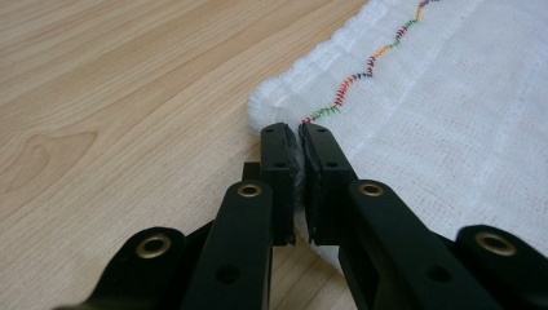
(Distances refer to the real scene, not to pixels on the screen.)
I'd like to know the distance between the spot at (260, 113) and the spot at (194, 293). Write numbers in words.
eight centimetres

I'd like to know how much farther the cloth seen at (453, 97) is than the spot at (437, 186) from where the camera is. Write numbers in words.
three centimetres

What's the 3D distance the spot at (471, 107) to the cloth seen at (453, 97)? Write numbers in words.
one centimetre

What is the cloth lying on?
A light wood-grain surface.

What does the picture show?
A black gripper is holding the corner of a white cloth with colourful stitching, on a light wood-grain surface.

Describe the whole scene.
A white woven cloth lies on a pale surface with a wood-grain pattern, with a wavy line of multicoloured stitching near its edge. In the foreground, the two black jaws of a gripper, with brass-coloured ringed joints on its arms, are closed around the cloth's corner.

